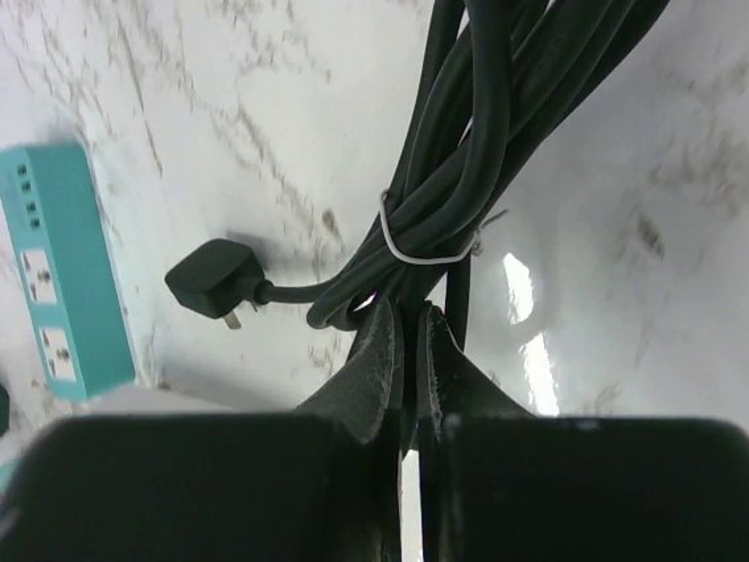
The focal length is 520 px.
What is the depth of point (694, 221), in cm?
15.5
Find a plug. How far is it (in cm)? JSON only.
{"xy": [221, 277], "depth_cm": 23.1}
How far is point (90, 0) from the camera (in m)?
0.285
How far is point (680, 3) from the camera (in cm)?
14.6
